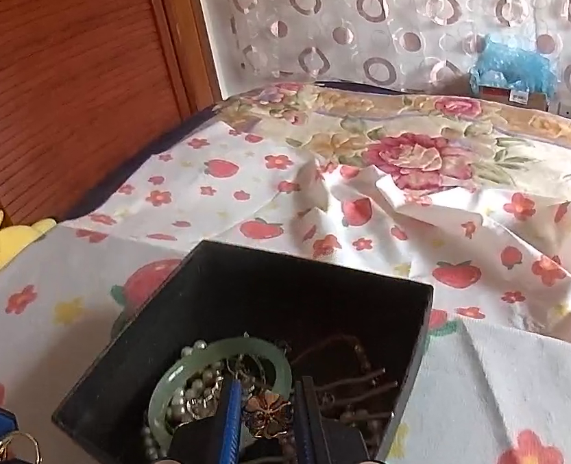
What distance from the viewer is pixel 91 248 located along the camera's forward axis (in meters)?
0.351

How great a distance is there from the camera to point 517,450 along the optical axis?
0.159m

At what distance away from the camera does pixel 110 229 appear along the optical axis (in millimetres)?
653

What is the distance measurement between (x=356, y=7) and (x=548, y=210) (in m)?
1.448

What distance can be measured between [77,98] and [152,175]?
297mm

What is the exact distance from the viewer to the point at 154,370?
0.203 meters

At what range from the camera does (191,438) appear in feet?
0.280

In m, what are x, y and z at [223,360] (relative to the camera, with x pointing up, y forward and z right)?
(-0.065, 0.205, -0.031)

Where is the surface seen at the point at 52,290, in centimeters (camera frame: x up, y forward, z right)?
(-4.4, 31.0, -19.3)

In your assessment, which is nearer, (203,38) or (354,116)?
(354,116)

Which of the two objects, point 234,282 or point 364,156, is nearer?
point 234,282

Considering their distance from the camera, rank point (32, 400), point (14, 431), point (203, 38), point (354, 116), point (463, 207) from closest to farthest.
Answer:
point (14, 431) → point (32, 400) → point (463, 207) → point (354, 116) → point (203, 38)

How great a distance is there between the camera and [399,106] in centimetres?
119.0

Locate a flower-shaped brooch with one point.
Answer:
(267, 408)

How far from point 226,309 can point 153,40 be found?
3.648 feet

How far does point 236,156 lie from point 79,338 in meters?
0.776

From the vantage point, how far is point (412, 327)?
181 millimetres

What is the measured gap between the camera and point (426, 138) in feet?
3.409
